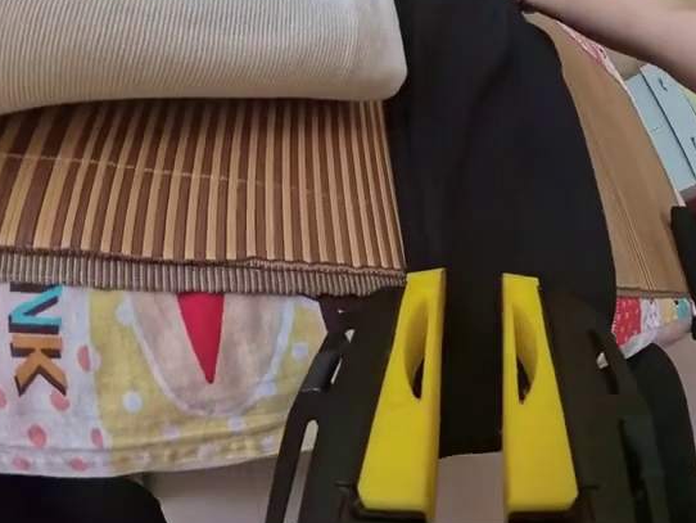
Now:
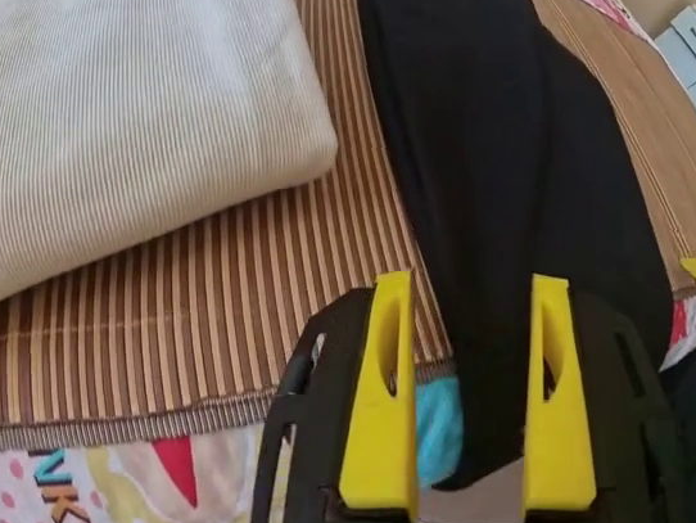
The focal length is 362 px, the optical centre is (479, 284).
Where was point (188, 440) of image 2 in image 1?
[222, 298]
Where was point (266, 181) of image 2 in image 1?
[345, 84]
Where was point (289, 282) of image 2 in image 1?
[342, 179]
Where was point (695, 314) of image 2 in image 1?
[648, 315]
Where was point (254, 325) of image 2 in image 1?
[307, 206]
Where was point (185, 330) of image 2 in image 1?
[240, 192]
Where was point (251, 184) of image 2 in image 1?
[335, 80]
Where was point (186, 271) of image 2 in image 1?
[247, 143]
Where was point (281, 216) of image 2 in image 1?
[338, 126]
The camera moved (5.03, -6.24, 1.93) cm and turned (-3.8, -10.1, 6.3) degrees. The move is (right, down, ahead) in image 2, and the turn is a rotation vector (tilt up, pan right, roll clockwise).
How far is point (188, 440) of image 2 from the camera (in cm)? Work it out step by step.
In image 1: (222, 298)
Lens distortion: too large to triangulate
Estimated depth ≈ 12.2 cm
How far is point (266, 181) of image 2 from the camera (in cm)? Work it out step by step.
In image 1: (345, 84)
Lens distortion: too large to triangulate
Estimated depth ≈ 15.4 cm
